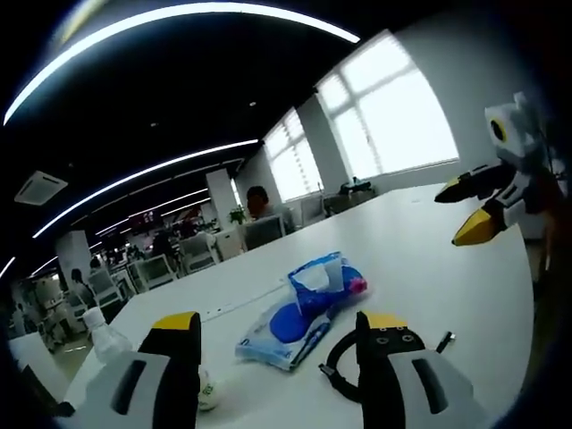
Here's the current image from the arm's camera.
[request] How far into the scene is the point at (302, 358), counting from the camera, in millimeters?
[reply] I'd estimate 225 mm.
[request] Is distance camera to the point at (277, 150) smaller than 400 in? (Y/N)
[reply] Y.
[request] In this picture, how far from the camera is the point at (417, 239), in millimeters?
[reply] The point at (417, 239) sits about 477 mm away.
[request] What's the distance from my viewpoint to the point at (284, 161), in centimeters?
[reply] 427.2 cm from the camera.
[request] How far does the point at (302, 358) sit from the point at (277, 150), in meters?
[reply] Looks like 4.643 m.
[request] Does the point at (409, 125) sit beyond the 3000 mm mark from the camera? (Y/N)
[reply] N.
